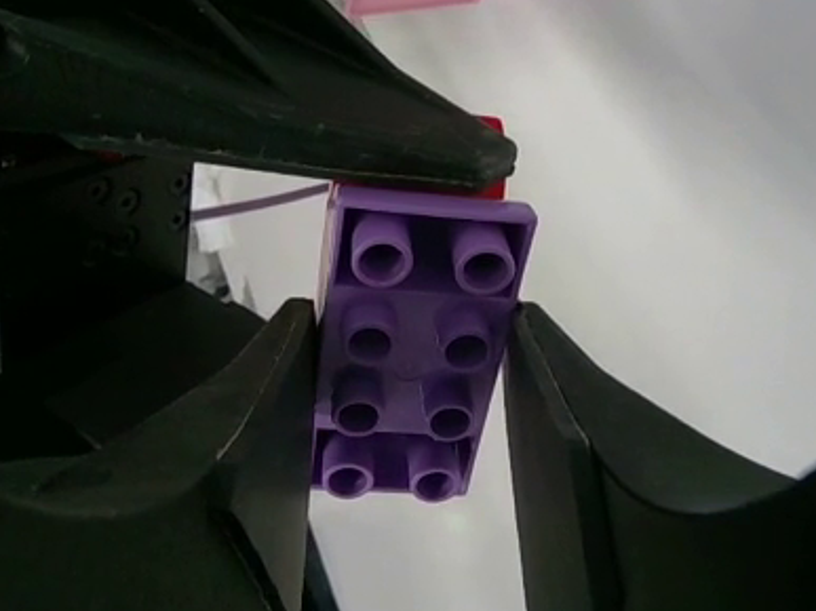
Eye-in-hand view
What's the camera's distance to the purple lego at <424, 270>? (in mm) roughly 132 mm
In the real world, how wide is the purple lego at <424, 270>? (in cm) roughly 2.9 cm
